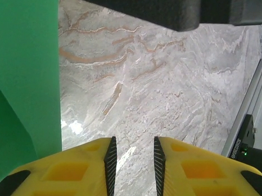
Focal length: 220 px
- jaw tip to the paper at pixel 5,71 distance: 0.06 m.
